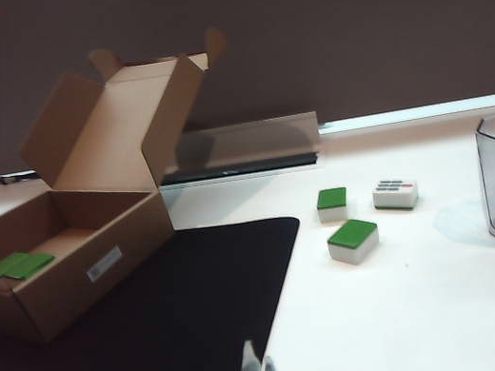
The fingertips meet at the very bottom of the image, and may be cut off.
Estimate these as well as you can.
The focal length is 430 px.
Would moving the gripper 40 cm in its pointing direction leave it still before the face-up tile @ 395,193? no
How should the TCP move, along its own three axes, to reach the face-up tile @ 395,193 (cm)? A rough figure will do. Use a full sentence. Go 10 cm to the right, 16 cm down and 35 cm forward.
